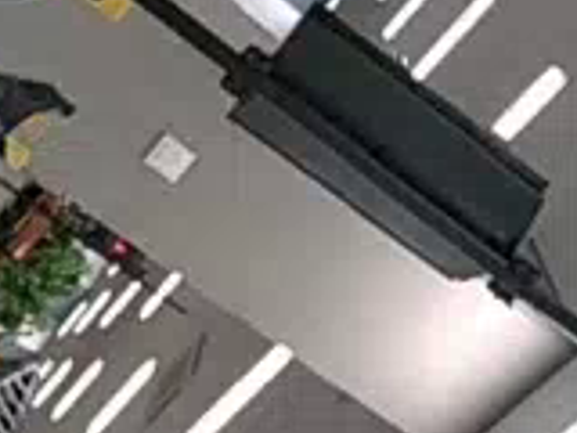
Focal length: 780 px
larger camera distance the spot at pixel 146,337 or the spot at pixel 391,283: the spot at pixel 146,337
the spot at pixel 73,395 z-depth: 22.1 feet
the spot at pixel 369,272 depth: 8.2 feet
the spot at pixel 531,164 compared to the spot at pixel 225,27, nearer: the spot at pixel 225,27
